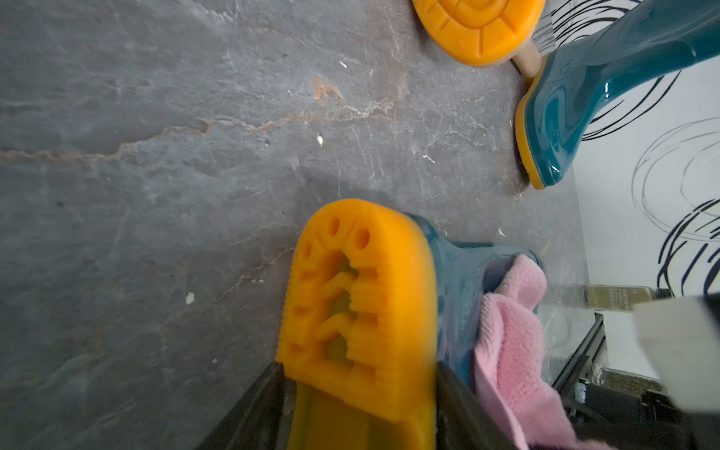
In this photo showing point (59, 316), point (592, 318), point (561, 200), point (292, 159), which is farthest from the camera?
point (592, 318)

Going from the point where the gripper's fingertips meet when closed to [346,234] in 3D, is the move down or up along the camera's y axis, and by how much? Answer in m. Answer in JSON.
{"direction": "up", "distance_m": 0.048}

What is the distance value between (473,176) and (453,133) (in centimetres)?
4.6

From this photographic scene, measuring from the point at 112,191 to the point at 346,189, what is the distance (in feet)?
0.32

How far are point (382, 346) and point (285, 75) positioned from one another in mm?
127

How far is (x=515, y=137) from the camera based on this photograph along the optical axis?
33.5 cm

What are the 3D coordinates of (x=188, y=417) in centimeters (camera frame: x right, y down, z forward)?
(-6.0, 6.4, 9.0)

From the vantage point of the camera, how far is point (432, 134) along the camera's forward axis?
0.21m

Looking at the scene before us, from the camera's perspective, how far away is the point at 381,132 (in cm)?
17.0

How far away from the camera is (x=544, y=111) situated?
0.32m

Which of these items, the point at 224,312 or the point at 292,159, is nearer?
the point at 224,312

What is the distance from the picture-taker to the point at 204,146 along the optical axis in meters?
0.10

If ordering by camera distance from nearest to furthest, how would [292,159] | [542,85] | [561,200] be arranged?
[292,159]
[542,85]
[561,200]

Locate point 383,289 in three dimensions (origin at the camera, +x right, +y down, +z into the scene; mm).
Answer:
(8, 18, 76)

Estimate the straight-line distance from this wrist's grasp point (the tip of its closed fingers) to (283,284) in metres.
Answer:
0.05

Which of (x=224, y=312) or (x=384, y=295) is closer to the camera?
(x=384, y=295)

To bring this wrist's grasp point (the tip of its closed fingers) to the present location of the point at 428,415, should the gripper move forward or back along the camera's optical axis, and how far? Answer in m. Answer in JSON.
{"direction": "back", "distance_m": 0.018}

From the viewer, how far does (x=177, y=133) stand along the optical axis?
3.82 inches

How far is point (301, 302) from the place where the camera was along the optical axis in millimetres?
97

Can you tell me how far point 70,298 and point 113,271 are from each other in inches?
0.45

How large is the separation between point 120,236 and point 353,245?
0.08m

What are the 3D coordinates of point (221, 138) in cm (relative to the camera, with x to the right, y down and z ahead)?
(-5.8, -3.5, 10.7)

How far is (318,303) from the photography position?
9.6 cm

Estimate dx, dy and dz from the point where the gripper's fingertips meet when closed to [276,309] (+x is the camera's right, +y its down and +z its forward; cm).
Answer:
(-3.6, -1.6, 1.8)

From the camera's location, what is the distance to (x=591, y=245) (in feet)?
1.88

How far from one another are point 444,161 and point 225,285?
18.8 centimetres
